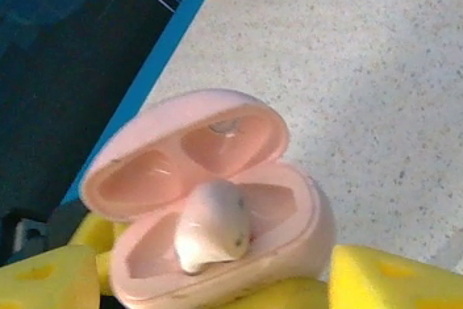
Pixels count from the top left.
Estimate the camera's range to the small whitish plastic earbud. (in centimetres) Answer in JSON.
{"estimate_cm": 9.5}
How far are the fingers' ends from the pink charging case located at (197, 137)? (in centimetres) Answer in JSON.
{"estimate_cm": 2.9}
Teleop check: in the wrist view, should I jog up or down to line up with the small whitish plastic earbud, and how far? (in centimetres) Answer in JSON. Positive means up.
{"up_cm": 0.6}
